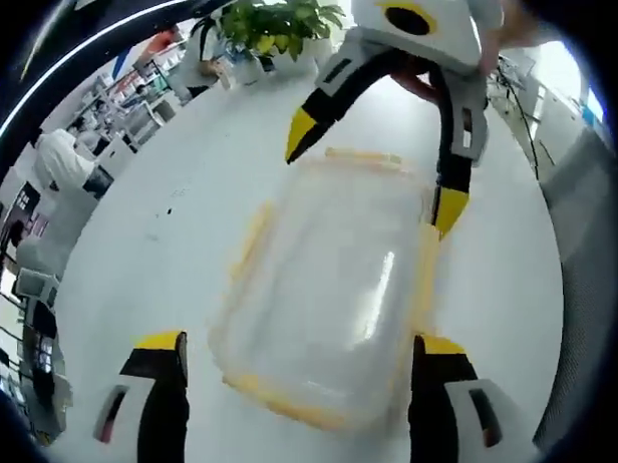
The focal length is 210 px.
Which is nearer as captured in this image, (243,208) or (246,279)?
(246,279)

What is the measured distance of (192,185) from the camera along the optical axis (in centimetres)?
33.7

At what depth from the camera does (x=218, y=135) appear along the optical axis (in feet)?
1.406

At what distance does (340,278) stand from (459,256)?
123 millimetres

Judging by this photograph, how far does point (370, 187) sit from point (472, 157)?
137 millimetres

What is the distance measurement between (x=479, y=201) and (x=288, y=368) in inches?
10.65

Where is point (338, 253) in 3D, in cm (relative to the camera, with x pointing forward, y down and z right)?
(19.7, 2.0, 2.8)

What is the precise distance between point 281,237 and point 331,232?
0.176 ft

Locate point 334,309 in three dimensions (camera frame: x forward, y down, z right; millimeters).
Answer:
(169, 65, 22)

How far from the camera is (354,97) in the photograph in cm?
13.5

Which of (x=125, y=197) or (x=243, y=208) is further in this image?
(x=125, y=197)

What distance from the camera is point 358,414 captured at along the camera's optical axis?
112 mm

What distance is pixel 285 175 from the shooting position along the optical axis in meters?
0.282

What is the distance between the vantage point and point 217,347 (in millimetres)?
174

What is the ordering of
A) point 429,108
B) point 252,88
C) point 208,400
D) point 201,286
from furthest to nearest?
point 252,88 → point 429,108 → point 201,286 → point 208,400

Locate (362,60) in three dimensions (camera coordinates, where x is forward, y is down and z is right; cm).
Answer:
(11.3, -12.4, 4.0)

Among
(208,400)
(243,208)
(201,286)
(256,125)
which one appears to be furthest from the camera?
(256,125)

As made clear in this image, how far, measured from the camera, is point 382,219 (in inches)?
8.06

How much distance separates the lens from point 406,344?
137 millimetres

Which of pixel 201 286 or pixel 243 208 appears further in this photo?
pixel 243 208

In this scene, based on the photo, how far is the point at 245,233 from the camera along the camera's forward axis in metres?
0.244

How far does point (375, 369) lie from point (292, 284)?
106 millimetres
